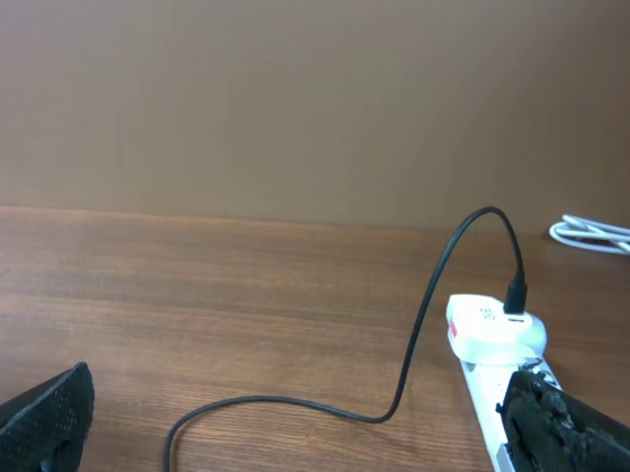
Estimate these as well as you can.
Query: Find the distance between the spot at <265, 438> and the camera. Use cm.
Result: 29.8 centimeters.
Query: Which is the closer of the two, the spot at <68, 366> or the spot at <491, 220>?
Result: The spot at <68, 366>.
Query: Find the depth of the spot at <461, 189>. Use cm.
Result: 61.2 centimeters.
